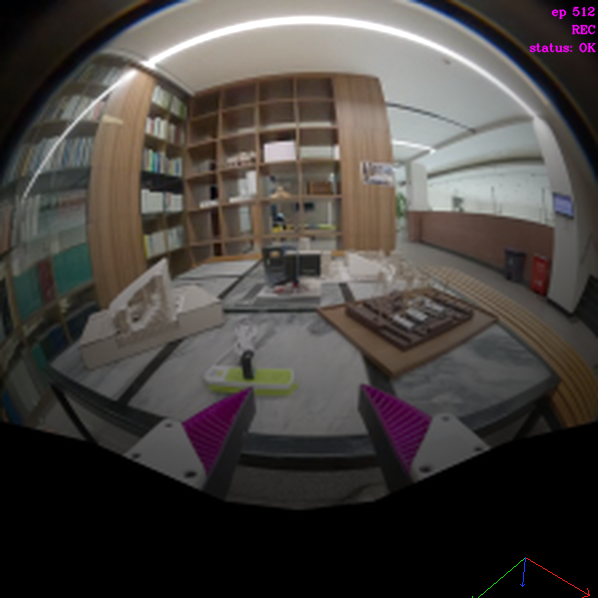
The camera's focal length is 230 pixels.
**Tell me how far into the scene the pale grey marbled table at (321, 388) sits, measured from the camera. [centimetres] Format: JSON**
{"result_cm": 47.4}

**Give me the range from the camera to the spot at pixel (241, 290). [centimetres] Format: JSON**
{"result_cm": 118.7}

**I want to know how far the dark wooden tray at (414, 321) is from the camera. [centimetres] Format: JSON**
{"result_cm": 64.8}

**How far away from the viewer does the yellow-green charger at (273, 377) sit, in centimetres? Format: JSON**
{"result_cm": 47.3}

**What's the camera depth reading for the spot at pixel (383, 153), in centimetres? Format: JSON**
{"result_cm": 249.5}

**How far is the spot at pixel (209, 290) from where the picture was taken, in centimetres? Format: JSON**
{"result_cm": 122.0}

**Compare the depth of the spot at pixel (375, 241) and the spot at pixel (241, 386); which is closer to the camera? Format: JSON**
{"result": "spot at pixel (241, 386)"}

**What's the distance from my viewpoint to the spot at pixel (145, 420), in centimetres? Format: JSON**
{"result_cm": 35.2}

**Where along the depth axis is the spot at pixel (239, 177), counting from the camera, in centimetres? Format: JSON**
{"result_cm": 311.2}

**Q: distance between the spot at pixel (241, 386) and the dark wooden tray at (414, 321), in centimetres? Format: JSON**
{"result_cm": 52.2}

